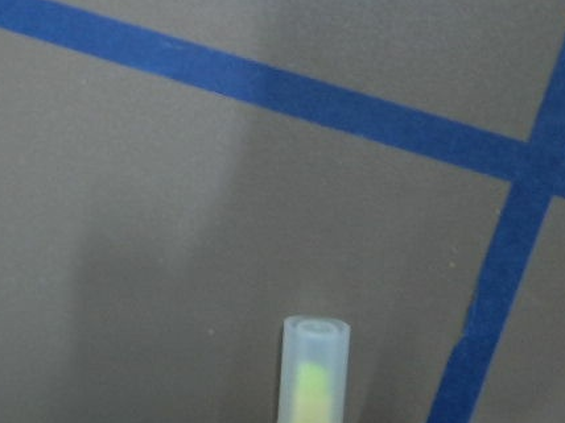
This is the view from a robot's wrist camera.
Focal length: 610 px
Input: 0.1 metres: is the point at (506, 403) farther than that from the camera?
Output: Yes
Input: What distance separates the point at (243, 117) from the camera?
Output: Approximately 0.149 metres
Input: Tell me the distance from the camera to the point at (383, 135).
Output: Approximately 0.150 metres
Input: Give the depth of the point at (353, 178) relative to the camera.
Output: Approximately 0.152 metres
